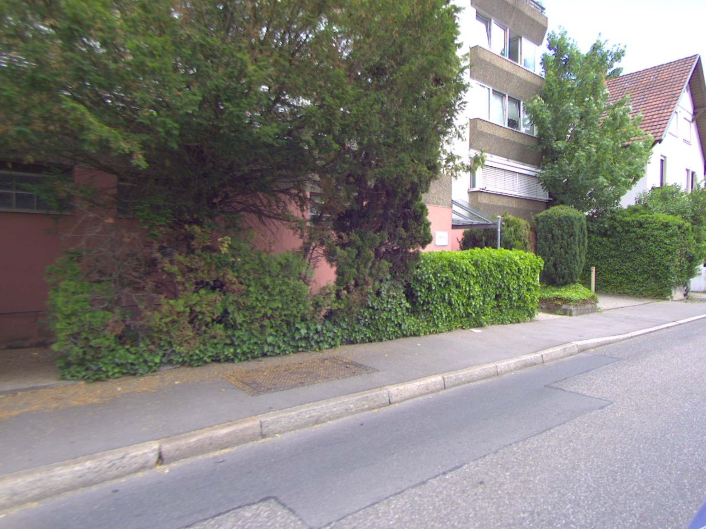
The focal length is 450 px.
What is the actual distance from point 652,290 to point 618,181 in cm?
531

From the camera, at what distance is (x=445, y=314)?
27.4ft

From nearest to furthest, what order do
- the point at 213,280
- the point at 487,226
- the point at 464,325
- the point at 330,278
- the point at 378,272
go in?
the point at 213,280
the point at 330,278
the point at 378,272
the point at 464,325
the point at 487,226

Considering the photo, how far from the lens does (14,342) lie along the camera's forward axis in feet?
22.4

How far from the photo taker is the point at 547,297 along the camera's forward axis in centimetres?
1211

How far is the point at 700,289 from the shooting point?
20.3 meters

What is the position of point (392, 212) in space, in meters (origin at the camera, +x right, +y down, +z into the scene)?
(0.68, -0.86, 7.58)

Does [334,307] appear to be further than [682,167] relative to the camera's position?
No

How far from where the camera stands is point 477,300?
8957mm

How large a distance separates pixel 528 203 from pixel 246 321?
52.6 ft

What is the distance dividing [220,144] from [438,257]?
16.2ft

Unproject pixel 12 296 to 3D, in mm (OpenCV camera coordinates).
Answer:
(-5044, 459, 6963)

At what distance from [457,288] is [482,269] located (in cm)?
77

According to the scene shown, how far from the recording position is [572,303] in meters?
11.5

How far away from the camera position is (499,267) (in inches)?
367

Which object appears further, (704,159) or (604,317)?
(704,159)

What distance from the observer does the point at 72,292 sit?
473 cm

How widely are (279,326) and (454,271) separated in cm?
365

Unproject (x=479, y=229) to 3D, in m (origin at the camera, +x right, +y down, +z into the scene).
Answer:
(4.22, -1.12, 14.72)

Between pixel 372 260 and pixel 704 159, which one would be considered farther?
pixel 704 159

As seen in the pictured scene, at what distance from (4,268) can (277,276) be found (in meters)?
4.23

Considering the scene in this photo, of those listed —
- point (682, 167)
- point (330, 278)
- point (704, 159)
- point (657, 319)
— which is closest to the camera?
point (330, 278)

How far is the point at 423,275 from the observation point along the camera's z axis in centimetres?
790
